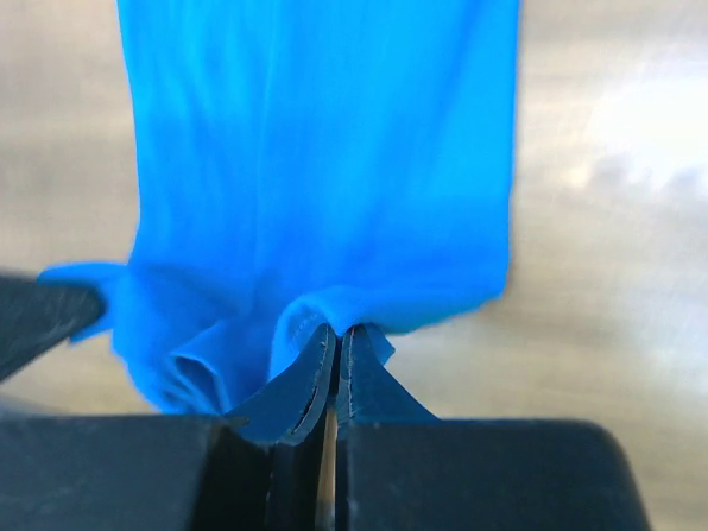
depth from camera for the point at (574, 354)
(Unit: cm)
It's roughly 21.1 centimeters from the lens.
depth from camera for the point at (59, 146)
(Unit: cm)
It's roughly 31.0 centimeters from the lens.
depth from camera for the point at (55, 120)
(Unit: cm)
It's roughly 30.8 centimeters from the lens.
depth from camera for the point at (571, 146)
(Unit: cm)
It's roughly 20.0 centimeters from the lens.
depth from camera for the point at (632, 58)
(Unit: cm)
It's roughly 18.8 centimeters from the lens.
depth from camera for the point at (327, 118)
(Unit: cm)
It's roughly 23.2 centimeters from the lens.
